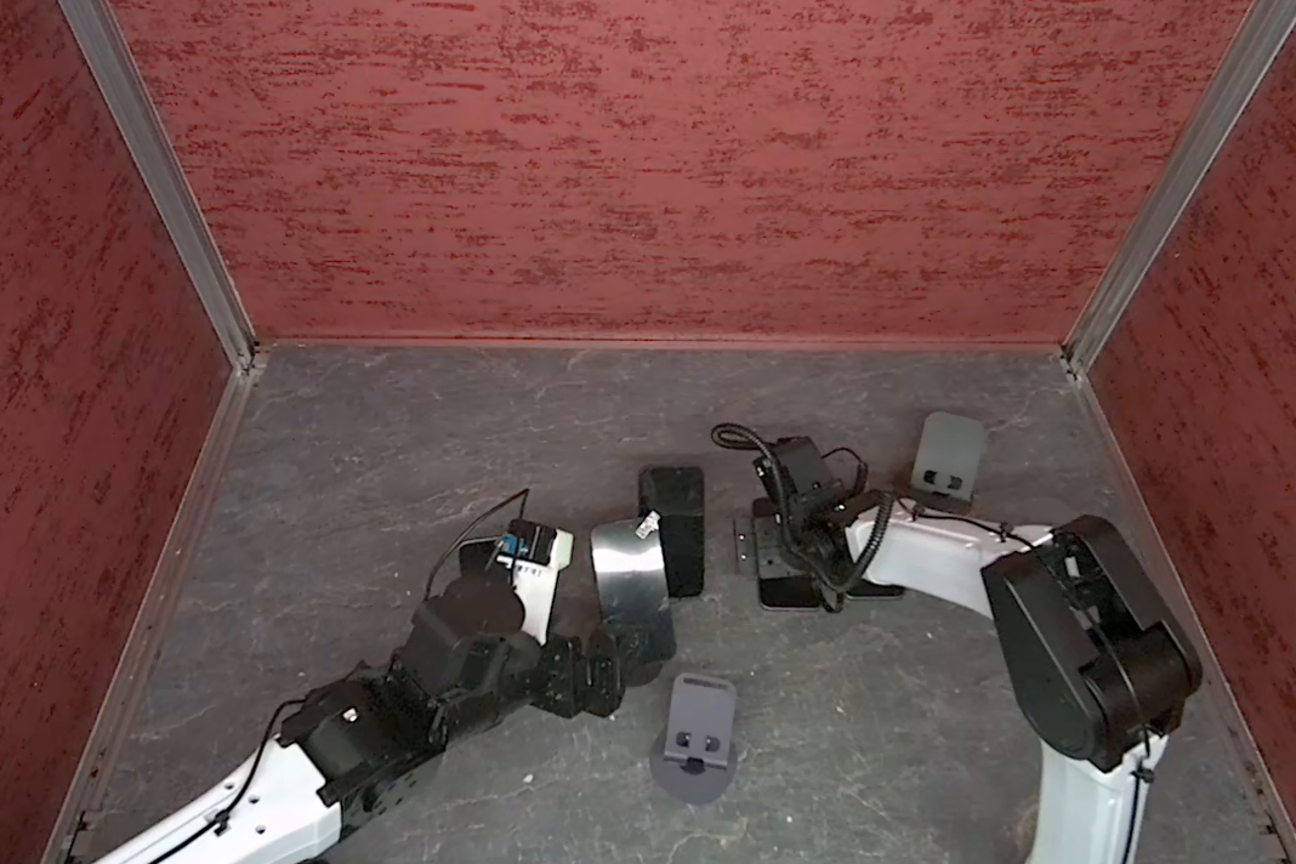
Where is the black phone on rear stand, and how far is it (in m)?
(678, 496), 0.940 m
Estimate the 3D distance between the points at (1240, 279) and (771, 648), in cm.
65.6
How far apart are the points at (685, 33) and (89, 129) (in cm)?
63.3
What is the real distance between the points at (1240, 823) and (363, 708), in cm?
83.4
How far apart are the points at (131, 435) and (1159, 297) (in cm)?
125.7
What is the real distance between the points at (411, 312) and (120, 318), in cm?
36.4
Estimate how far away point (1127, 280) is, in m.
1.16
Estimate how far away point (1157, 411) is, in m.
1.11
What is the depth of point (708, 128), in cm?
99.4
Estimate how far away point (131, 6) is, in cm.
90.1
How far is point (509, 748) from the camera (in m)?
0.89
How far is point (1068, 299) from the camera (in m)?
1.21
